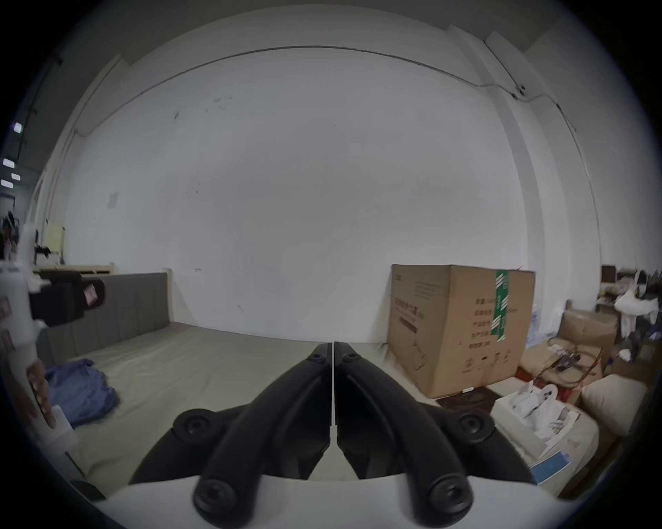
- How far off is the spot at pixel column 194, row 268 from whoever took this picture? Answer in centimetres.
- Approximately 110.8 cm
- Guess how far the spot at pixel column 173, row 246 is from the lens. Answer in centimetres.
- Approximately 110.1 cm
- Where along the depth axis is the spot at pixel column 402, row 211, counting from the camera? Answer in centimetres.
- Approximately 115.1 cm
- Find the depth of the spot at pixel column 500, row 243. Answer in centimetres.
- Approximately 116.9 cm
